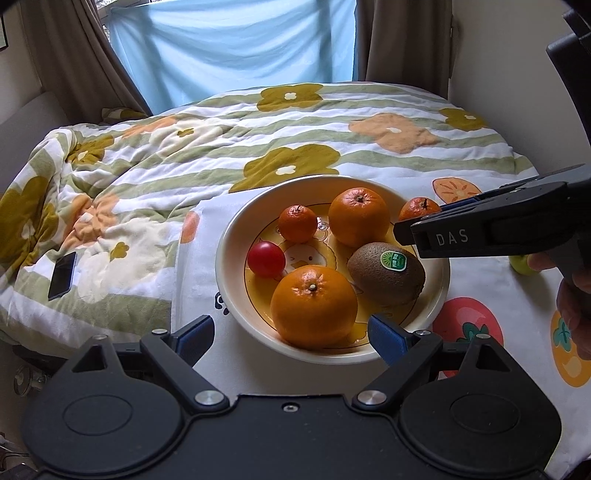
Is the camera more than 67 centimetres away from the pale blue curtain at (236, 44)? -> yes
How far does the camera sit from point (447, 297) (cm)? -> approximately 22.0 centimetres
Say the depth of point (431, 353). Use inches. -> approximately 3.2 inches
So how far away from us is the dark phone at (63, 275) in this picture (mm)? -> approximately 504 millimetres
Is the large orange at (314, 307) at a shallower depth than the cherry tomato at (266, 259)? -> yes
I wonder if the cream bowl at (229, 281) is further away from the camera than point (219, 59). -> no
